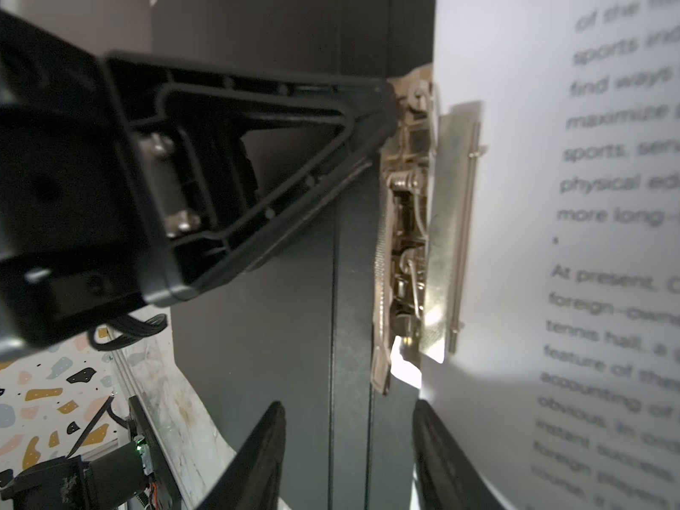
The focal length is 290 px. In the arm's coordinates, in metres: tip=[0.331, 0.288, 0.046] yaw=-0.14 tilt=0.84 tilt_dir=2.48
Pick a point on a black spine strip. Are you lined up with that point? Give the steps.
Black spine strip: at (351, 309)
Going straight down, the gripper lands at: (382, 389)
Error right in the picture ≈ -0.019 m
Error up in the picture ≈ 0.026 m
Picture right, in the arm's axes = (cos(yaw), sin(yaw)) = (cos(-0.14), sin(-0.14)) = (0.990, -0.140)
Picture up, in the arm's axes = (-sin(yaw), cos(yaw)) = (0.140, 0.990)
Move = error right * picture right + error up * picture up = -0.019 * (0.990, -0.140) + 0.026 * (0.140, 0.990) = (-0.015, 0.028) m
New position = tip + move = (0.331, 0.288) + (-0.015, 0.028) = (0.316, 0.316) m
Length of the move = sqrt((-0.015)^2 + 0.028^2) = 0.032 m
Lined up (within 0.02 m)? 0.032 >= 0.02, so no
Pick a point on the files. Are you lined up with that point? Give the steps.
Files: at (609, 221)
Going straight down, the gripper lands at: (382, 389)
Error right in the picture ≈ 0.060 m
Error up in the picture ≈ 0.060 m
Picture right, in the arm's axes = (cos(yaw), sin(yaw)) = (cos(-0.14), sin(-0.14)) = (0.990, -0.140)
Picture up, in the arm's axes = (-sin(yaw), cos(yaw)) = (0.140, 0.990)
Move = error right * picture right + error up * picture up = 0.060 * (0.990, -0.140) + 0.060 * (0.140, 0.990) = (0.068, 0.051) m
New position = tip + move = (0.331, 0.288) + (0.068, 0.051) = (0.399, 0.339) m
Length of the move = sqrt(0.068^2 + 0.051^2) = 0.085 m
Lined up (within 0.02 m)? 0.085 >= 0.02, so no
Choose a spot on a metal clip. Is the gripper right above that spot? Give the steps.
Metal clip: at (415, 221)
Going straight down, the gripper lands at: (382, 389)
Error right in the picture ≈ 0.013 m
Error up in the picture ≈ 0.060 m
Picture right, in the arm's axes = (cos(yaw), sin(yaw)) = (cos(-0.14), sin(-0.14)) = (0.990, -0.140)
Picture up, in the arm's axes = (-sin(yaw), cos(yaw)) = (0.140, 0.990)
Move = error right * picture right + error up * picture up = 0.013 * (0.990, -0.140) + 0.060 * (0.140, 0.990) = (0.021, 0.058) m
New position = tip + move = (0.331, 0.288) + (0.021, 0.058) = (0.352, 0.346) m
Length of the move = sqrt(0.021^2 + 0.058^2) = 0.062 m
Lined up (within 0.02 m)? 0.062 >= 0.02, so no
